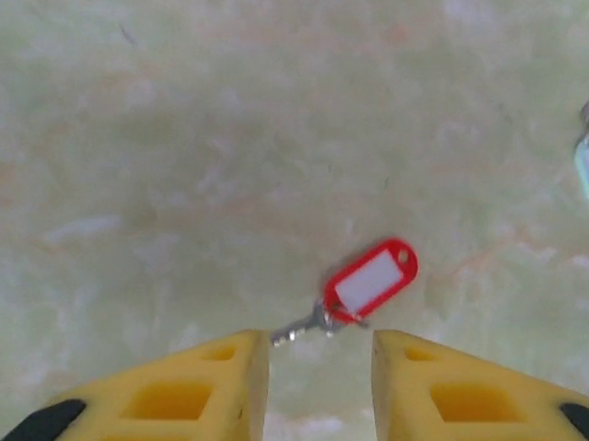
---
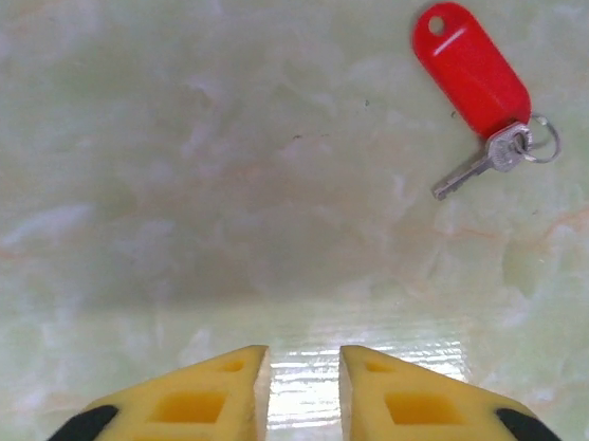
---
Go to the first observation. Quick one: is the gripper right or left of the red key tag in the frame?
left

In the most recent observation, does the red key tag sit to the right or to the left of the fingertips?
right

